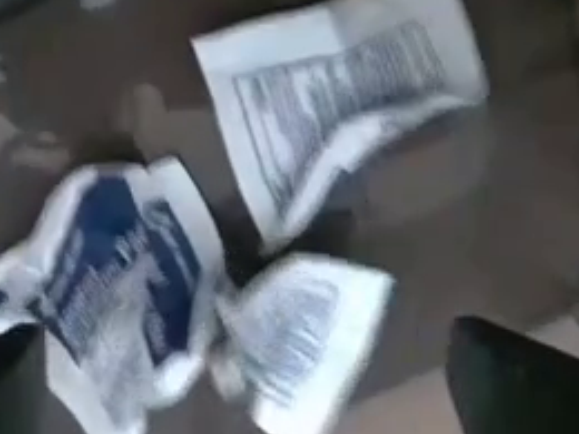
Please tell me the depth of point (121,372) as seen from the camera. 14.5cm
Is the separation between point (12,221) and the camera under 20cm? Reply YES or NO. YES
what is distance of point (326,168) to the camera 14.6cm
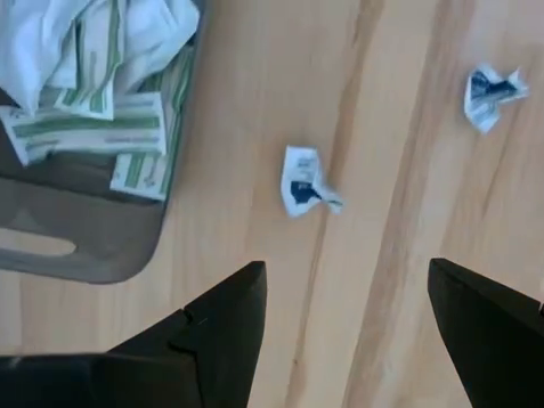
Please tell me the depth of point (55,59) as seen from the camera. 19.2cm
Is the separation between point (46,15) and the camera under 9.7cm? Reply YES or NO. NO
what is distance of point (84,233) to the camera 24.2cm
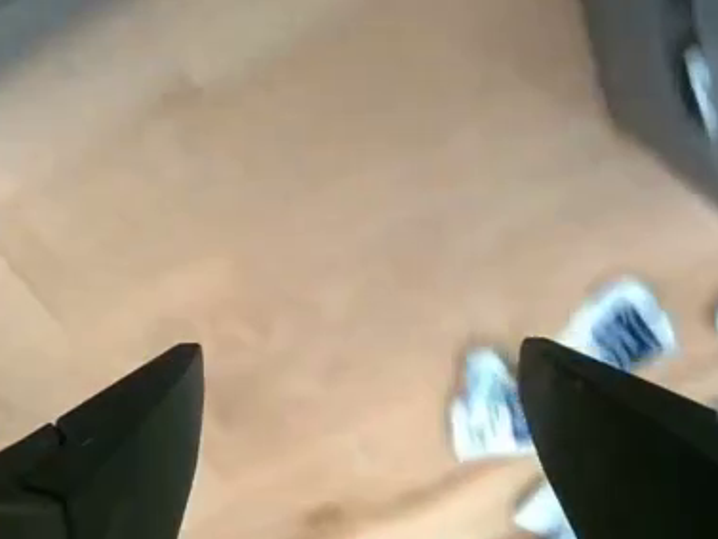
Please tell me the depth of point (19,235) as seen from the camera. 20.1cm
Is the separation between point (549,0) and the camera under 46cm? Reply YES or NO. YES
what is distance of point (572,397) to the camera 9.1cm
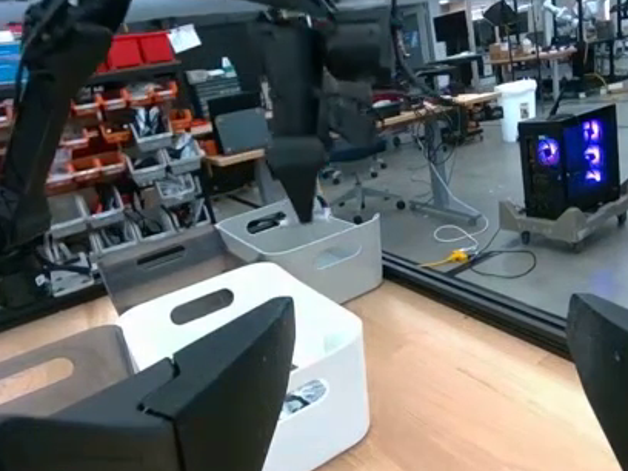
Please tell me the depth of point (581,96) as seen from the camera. 425.5cm
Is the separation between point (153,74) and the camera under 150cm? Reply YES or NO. NO
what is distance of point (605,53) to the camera 411.5cm
